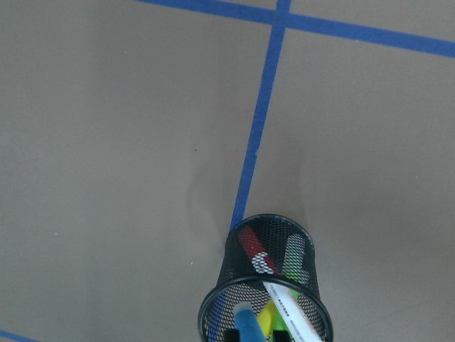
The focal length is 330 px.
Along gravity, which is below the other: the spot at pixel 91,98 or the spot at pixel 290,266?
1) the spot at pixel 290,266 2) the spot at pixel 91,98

2

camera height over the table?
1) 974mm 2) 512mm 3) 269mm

3

